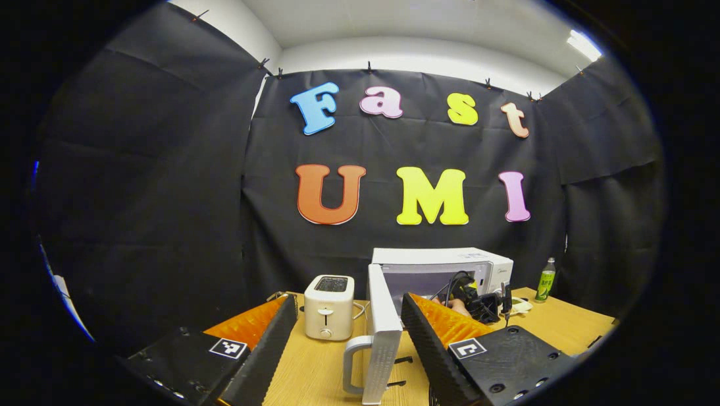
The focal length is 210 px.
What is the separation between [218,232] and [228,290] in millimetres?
291

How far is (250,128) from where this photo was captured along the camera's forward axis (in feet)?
2.922

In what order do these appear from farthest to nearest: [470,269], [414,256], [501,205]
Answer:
[501,205] > [414,256] > [470,269]

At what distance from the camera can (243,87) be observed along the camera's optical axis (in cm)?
76.0

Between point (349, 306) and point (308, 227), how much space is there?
0.480m

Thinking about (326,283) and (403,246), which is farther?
(403,246)

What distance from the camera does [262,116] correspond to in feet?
2.959

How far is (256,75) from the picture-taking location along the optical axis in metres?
0.820

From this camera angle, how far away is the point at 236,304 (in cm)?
71.5

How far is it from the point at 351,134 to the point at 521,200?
91.2cm

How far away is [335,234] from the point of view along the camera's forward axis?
84.6 centimetres

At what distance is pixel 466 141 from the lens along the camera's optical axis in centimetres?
91.4

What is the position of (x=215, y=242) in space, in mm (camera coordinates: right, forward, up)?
(-568, 674, -173)

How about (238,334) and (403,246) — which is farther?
(403,246)

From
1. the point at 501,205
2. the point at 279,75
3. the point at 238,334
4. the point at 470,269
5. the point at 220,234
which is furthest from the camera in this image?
the point at 279,75

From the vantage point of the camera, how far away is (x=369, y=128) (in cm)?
93.1

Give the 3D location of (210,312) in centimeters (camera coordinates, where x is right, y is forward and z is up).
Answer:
(-59.8, 57.4, -49.8)

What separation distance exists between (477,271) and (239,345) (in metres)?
0.557

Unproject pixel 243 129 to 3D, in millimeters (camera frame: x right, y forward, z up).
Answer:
(-534, 813, 390)

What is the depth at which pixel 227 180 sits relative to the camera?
2.449 feet

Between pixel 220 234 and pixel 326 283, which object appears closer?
pixel 326 283

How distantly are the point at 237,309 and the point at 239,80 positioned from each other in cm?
121.3

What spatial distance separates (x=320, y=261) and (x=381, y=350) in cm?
69.5
